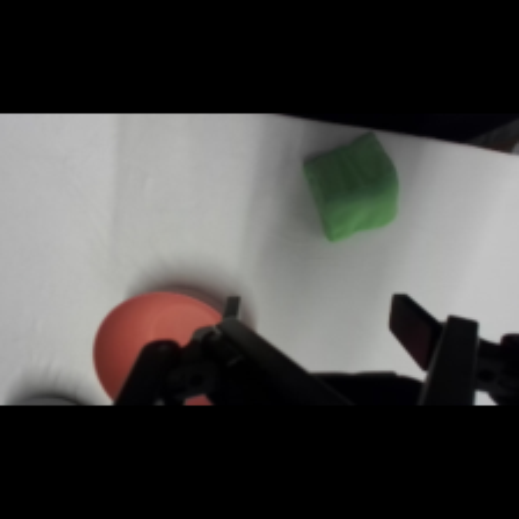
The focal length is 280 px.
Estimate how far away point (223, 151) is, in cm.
31.2
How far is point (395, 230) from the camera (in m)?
0.322
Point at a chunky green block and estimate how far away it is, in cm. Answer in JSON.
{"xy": [353, 188], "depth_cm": 27.2}
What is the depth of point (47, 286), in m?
0.364
